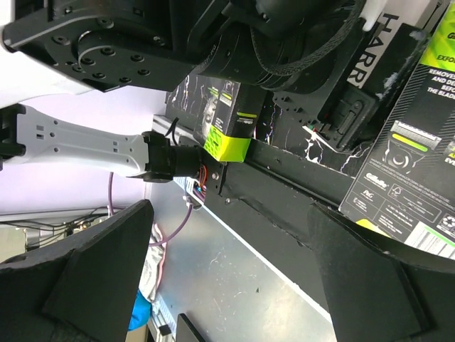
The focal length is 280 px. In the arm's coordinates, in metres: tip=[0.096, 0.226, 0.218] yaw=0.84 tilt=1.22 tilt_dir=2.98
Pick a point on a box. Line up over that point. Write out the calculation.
Box: at (400, 196)
Where the gripper would land: (377, 200)
Offset right in the picture: about 0.018 m
Offset up in the picture: about 0.004 m
Picture right, in the arm's axes = (cos(yaw), sin(yaw)) = (cos(0.84), sin(0.84)) = (0.667, 0.745)
Picture up, in the arm's axes = (-sin(yaw), cos(yaw)) = (-0.745, 0.667)
Move = offset right * picture right + offset up * picture up = 0.018 * (0.667, 0.745) + 0.004 * (-0.745, 0.667) = (0.009, 0.016) m
Target = tip + move = (0.096, 0.226) + (0.009, 0.016) = (0.105, 0.242) m
Distance to move = sqrt(0.009^2 + 0.016^2) = 0.018 m
Lined up before moving (within 0.02 m)? 0.018 < 0.02, so yes
